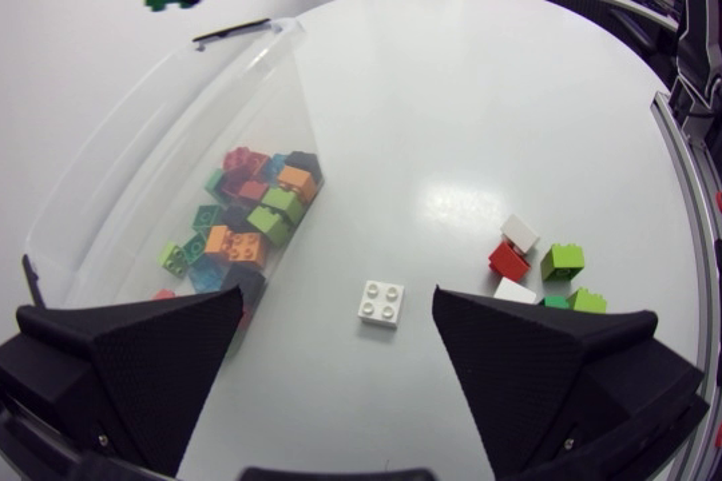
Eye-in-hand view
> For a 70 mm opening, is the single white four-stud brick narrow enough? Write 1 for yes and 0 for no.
1
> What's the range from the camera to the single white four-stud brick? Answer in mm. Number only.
233
